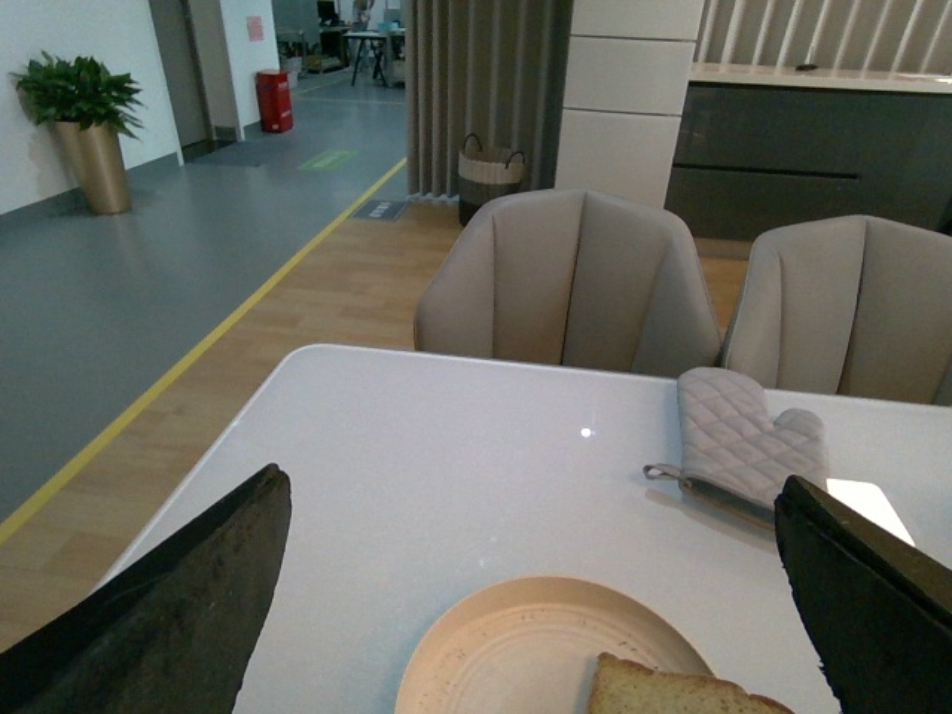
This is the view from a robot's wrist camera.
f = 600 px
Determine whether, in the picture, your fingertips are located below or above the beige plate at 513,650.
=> above
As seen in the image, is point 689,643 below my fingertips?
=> yes
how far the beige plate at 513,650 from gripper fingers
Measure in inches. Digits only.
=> 15.8
